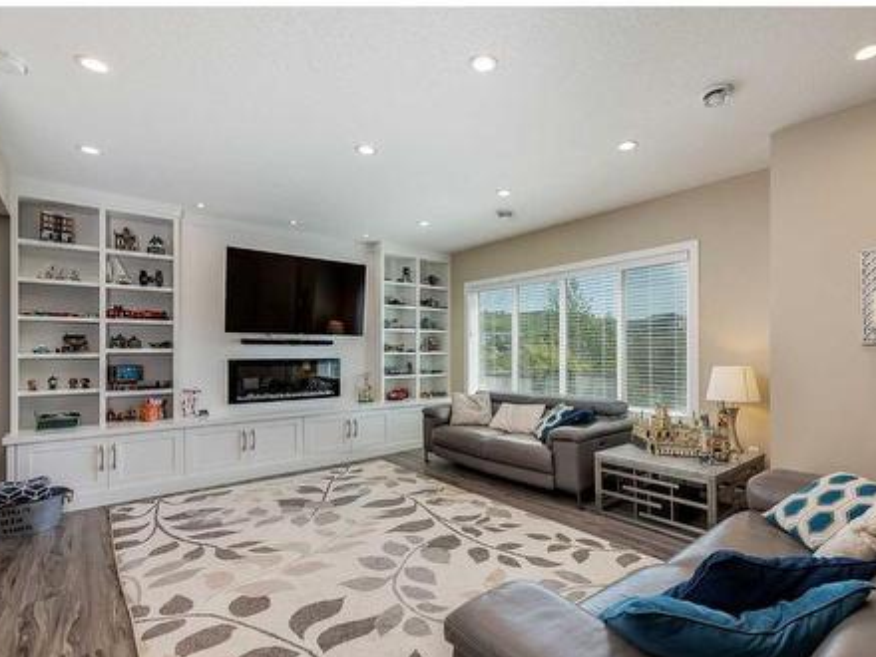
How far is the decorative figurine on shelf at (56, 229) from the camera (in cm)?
401.6
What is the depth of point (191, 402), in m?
4.629
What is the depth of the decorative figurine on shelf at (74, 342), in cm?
418.0
